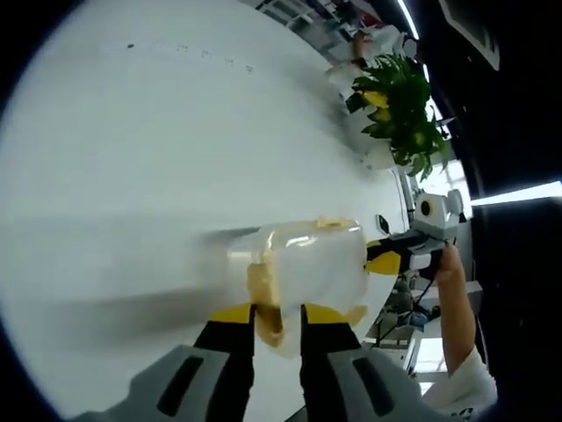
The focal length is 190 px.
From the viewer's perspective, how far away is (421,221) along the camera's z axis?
0.24 meters

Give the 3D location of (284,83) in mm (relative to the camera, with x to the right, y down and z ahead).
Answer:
(15, -283, 316)

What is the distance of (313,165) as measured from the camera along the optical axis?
0.31 m

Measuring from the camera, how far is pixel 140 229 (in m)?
0.12

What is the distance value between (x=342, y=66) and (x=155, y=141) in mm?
703

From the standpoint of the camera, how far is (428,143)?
32.6 centimetres

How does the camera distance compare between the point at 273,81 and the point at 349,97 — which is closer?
the point at 273,81

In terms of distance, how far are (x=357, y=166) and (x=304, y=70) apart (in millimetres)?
336

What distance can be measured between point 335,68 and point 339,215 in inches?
23.65

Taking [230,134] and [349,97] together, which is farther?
[349,97]

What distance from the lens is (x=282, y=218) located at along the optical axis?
0.24 m

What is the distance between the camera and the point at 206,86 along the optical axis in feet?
0.60

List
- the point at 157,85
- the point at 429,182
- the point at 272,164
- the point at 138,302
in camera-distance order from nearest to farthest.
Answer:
the point at 138,302 < the point at 157,85 < the point at 272,164 < the point at 429,182

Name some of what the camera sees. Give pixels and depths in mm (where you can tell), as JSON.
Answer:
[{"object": "potted green plant", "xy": [397, 104], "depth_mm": 312}, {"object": "yellow latch", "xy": [263, 297], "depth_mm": 109}, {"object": "clear plastic container", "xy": [309, 262]}, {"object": "white table", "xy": [158, 141], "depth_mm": 139}]

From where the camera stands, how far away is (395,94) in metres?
0.30

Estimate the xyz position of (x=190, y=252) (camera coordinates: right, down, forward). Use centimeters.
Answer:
(-7.7, 3.0, 14.8)

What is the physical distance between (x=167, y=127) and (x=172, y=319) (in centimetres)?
18.0

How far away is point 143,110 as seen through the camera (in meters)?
0.13
